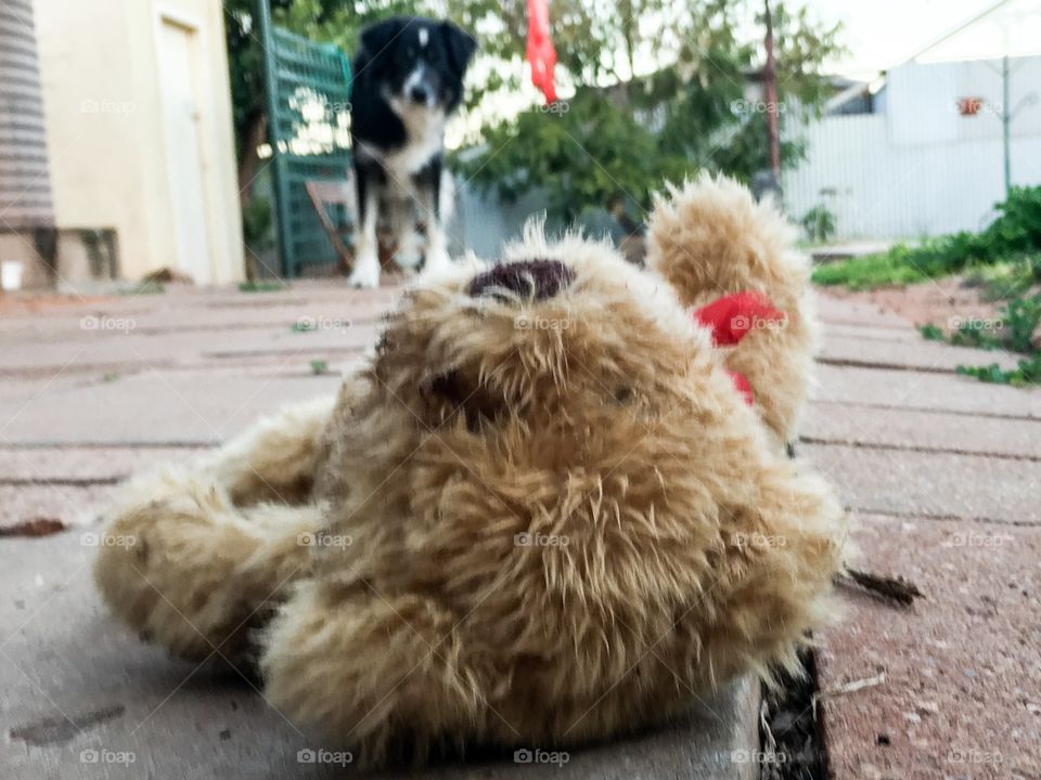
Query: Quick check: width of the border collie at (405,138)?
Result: It measures about 23.5 cm.
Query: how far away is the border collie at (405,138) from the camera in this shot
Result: That's 377.5 cm.
